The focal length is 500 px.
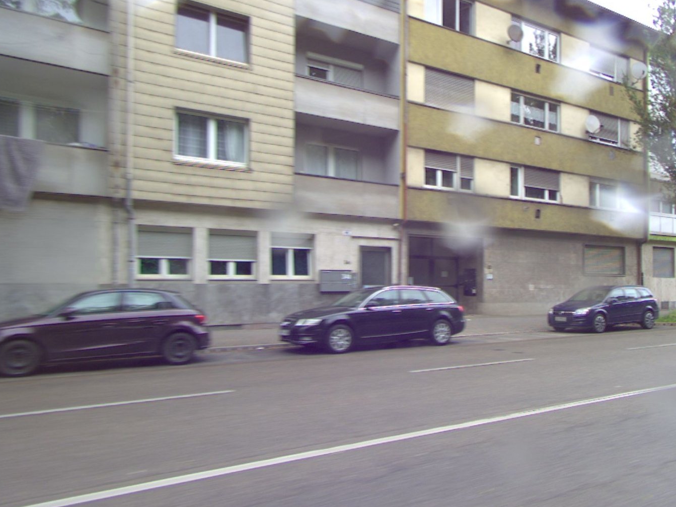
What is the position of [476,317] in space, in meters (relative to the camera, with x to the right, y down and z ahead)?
(4.94, 2.17, 17.18)

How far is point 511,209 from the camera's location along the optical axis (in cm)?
1937

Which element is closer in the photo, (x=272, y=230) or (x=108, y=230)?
(x=108, y=230)

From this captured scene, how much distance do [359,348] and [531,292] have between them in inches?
503

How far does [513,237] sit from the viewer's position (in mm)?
20061

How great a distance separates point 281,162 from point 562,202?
41.4 ft

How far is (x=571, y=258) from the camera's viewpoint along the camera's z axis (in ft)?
70.0

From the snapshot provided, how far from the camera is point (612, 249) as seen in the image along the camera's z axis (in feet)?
74.7

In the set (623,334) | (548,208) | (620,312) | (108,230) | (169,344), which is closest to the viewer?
(169,344)

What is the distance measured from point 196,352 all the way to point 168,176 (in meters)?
5.80

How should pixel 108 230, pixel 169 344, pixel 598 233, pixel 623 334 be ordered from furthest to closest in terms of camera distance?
pixel 598 233, pixel 108 230, pixel 623 334, pixel 169 344

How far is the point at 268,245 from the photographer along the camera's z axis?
51.1ft

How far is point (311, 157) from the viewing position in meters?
17.3

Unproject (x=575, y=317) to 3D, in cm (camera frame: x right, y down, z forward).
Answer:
(751, 196, 1500)

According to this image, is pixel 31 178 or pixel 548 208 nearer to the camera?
pixel 31 178

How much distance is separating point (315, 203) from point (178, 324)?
7.20m

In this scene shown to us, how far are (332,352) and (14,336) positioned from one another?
208 inches

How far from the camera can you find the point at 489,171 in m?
19.0

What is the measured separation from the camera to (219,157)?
571 inches

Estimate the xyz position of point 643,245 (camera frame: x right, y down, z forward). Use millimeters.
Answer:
(15269, -403, 23594)

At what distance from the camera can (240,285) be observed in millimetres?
14950

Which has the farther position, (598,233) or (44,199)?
(598,233)

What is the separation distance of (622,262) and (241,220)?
1844 centimetres
